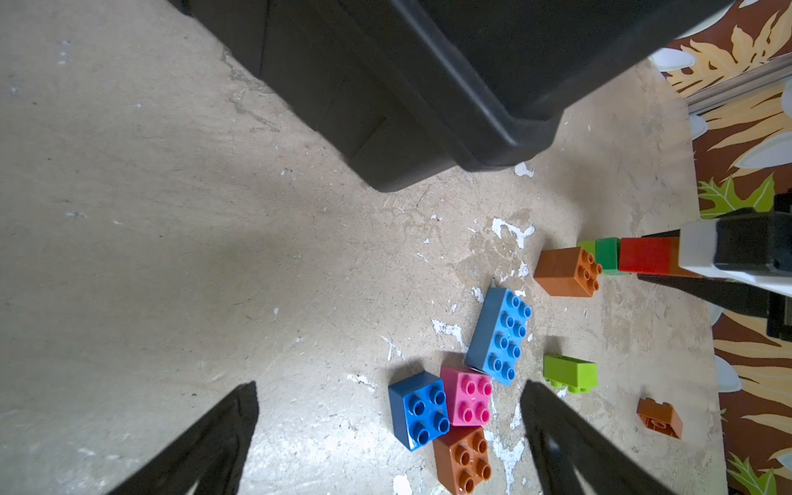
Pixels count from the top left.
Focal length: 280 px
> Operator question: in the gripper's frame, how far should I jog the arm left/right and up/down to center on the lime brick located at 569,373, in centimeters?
15.5 centimeters right / 11.7 centimeters down
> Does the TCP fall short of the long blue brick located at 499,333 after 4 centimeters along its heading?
yes
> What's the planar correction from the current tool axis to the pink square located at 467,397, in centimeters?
5.1 centimeters right / 8.7 centimeters down
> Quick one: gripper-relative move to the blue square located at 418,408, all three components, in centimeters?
1.6 centimeters right / 7.6 centimeters down / 4.8 centimeters forward
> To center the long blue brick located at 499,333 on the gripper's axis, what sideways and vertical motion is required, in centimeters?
8.2 centimeters right / 6.7 centimeters down
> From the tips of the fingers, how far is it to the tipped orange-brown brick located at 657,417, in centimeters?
roughly 41.3 centimeters
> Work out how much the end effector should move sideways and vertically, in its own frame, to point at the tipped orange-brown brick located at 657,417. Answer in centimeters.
31.2 centimeters right / 23.1 centimeters down
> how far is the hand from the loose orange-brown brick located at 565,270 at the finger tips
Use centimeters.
roughly 22.0 centimeters
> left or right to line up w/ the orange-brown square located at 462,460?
right
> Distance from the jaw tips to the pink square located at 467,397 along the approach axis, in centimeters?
roughly 6.3 centimeters
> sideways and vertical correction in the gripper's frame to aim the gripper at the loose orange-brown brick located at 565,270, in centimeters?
15.5 centimeters right / 4.5 centimeters down
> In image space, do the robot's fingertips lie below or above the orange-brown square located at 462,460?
above
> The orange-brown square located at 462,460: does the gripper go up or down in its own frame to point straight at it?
down
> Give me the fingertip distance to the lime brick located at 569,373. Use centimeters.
roughly 22.1 centimeters
